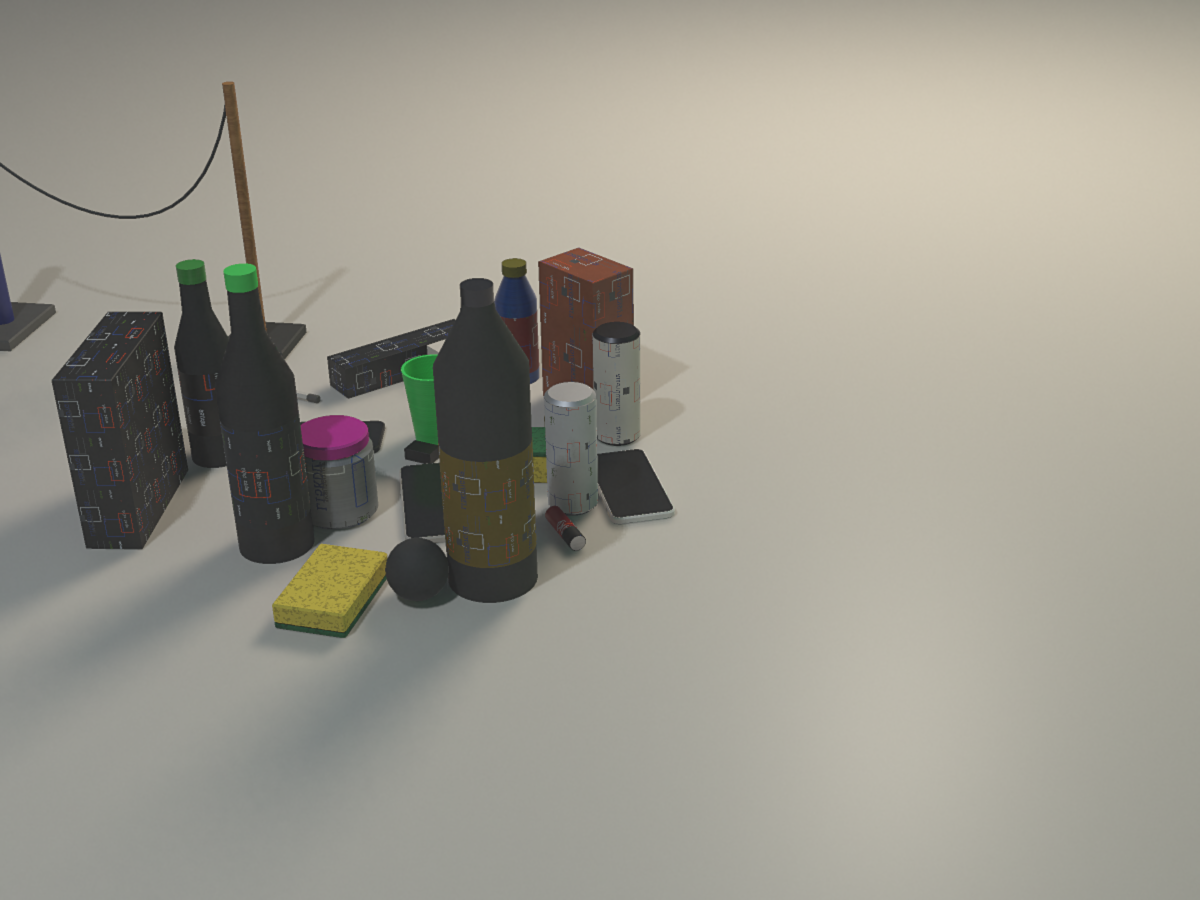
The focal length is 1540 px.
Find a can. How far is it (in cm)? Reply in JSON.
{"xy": [617, 382], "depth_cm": 171.0}
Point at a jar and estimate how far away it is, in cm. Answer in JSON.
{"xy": [339, 471], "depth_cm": 156.4}
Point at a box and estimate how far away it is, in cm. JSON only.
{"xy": [578, 311], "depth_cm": 175.8}
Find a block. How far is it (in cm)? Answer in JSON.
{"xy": [421, 452], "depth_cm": 171.7}
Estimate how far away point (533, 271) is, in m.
2.22
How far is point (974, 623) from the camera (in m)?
1.44
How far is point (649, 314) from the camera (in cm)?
207.6
